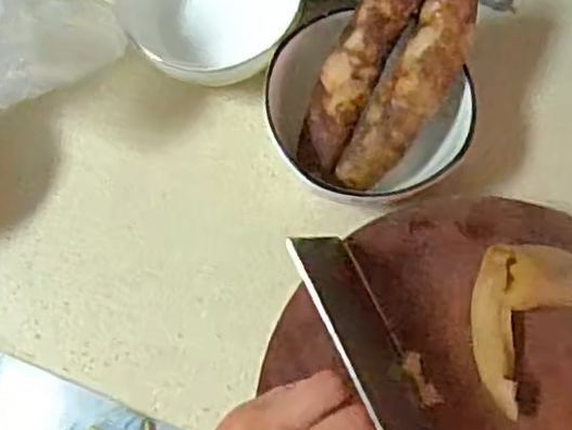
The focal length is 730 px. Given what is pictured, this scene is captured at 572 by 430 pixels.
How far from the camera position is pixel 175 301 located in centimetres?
43.0

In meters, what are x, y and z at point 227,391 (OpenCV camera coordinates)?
(-0.034, 0.099, 0.422)

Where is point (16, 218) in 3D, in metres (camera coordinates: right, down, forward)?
(-0.166, 0.002, 0.440)

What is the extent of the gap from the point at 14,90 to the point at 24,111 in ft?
0.311

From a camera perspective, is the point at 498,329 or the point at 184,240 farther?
the point at 184,240

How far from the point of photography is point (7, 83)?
0.346m

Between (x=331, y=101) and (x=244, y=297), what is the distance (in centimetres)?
12.6

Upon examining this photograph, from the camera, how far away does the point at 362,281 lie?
39.1cm

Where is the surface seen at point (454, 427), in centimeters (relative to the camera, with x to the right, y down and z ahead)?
(8.2, 10.3, 37.7)

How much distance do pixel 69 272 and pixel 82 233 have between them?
2.4cm

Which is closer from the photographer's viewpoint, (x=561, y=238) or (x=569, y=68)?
(x=561, y=238)

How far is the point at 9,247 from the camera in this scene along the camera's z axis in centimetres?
43.4

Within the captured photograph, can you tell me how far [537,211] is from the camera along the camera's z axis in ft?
1.352

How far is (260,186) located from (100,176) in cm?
9.9

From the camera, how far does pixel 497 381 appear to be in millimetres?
372

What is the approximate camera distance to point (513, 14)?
0.487 metres

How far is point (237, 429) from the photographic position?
1.101 feet

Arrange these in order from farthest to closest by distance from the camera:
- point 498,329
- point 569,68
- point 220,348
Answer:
point 569,68
point 220,348
point 498,329

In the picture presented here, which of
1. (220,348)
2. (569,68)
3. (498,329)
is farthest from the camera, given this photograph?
(569,68)

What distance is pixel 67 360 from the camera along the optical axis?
41.5 cm

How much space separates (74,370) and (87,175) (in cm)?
11.6

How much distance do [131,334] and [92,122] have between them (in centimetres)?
13.4
